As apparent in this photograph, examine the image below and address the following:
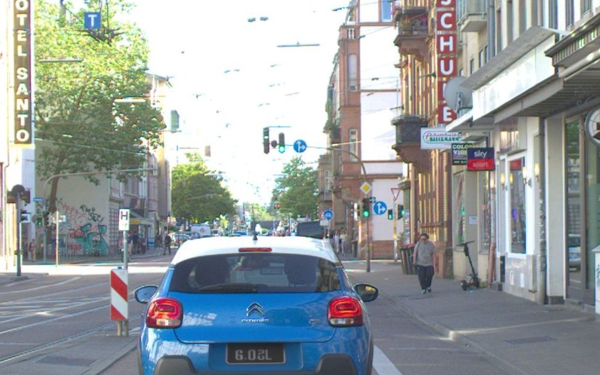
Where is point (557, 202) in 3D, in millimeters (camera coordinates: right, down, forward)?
(5308, 309, 44004)

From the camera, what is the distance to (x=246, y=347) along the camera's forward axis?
14.6m

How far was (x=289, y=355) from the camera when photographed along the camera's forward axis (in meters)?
14.5

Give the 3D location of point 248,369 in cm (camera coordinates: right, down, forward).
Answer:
(-35, 124, 1462)

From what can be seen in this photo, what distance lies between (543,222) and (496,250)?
643 inches

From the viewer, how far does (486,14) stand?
5347 cm

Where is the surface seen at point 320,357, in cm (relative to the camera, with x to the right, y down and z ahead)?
(14, 116, 1463)

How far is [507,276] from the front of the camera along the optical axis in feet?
170

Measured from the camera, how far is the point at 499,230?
56.7 meters

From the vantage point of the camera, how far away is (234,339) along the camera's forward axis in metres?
14.6

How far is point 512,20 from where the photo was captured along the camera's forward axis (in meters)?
52.0

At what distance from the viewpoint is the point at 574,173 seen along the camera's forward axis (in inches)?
1640

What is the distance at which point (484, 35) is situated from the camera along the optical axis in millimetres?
60765

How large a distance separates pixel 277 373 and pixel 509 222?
41.1 metres
